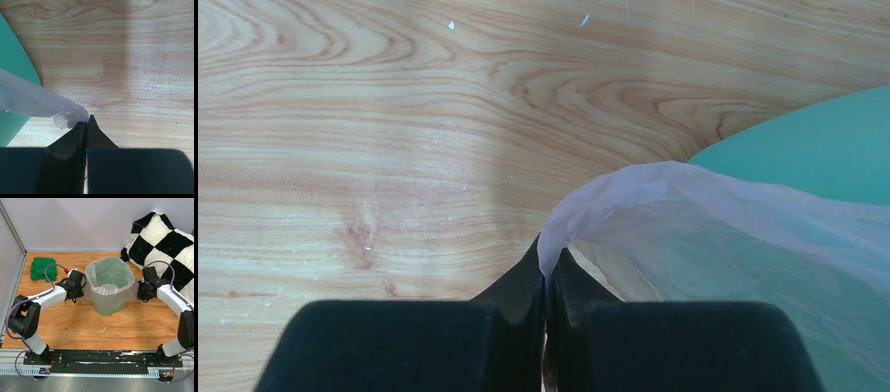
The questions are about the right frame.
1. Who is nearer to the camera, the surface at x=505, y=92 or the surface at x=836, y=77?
The surface at x=505, y=92
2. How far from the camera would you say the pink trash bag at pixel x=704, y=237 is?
0.200 meters
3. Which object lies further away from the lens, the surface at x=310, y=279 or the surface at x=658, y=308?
The surface at x=310, y=279
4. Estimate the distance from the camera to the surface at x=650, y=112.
0.189 meters
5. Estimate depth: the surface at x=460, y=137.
0.176 meters
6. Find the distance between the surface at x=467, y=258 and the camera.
0.192 meters
